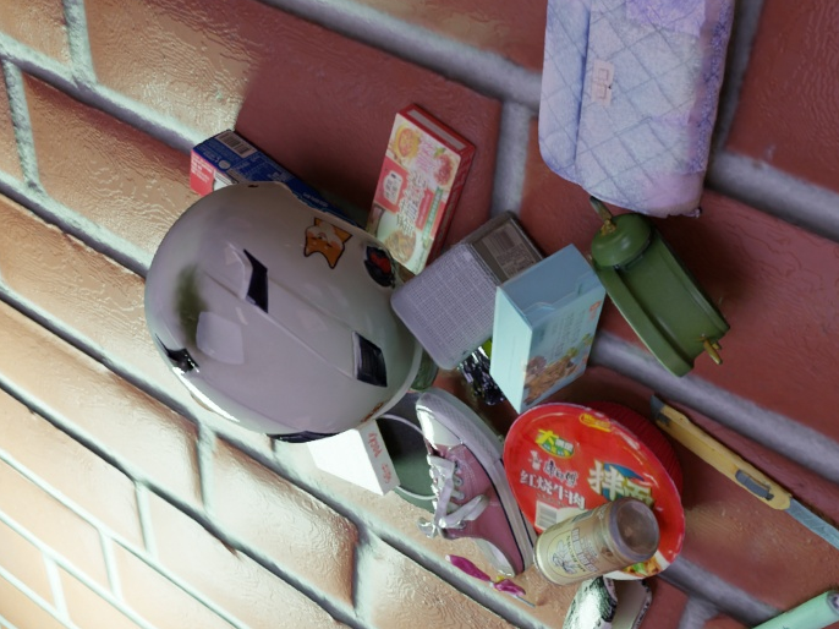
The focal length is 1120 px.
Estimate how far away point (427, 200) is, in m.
1.026
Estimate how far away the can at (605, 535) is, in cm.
100.7
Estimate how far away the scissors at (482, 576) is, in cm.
123.4
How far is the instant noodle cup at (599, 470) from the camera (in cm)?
105.0
